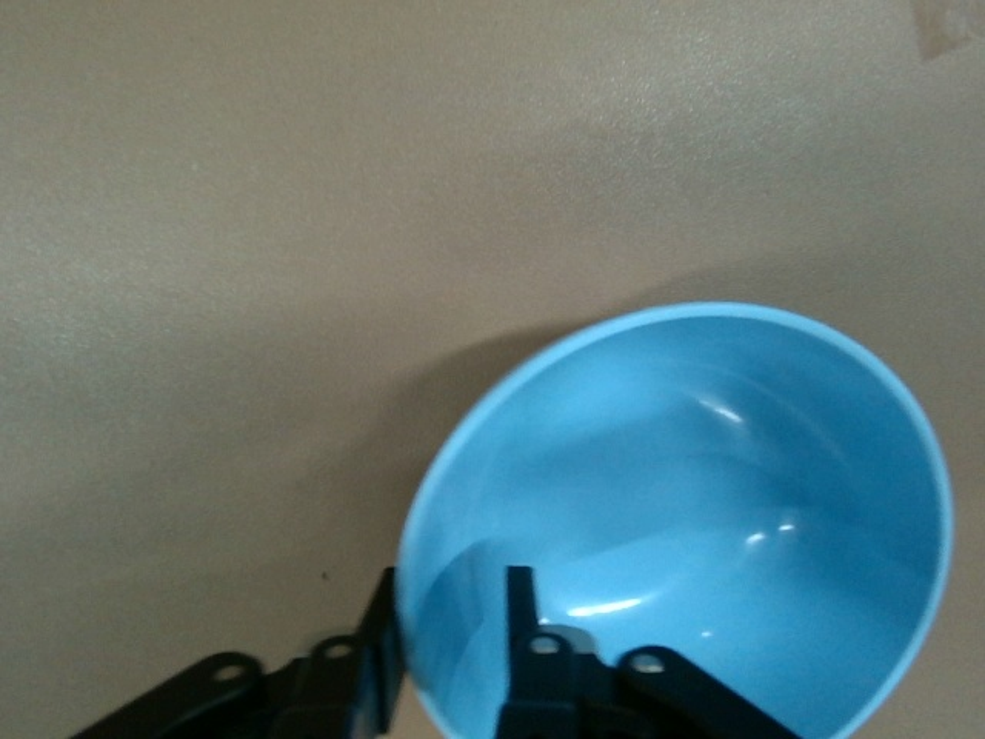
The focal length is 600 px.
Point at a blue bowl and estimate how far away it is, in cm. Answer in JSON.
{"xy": [716, 481], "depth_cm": 17.9}
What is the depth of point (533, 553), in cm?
17.9
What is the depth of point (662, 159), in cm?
17.5
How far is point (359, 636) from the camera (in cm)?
12.4
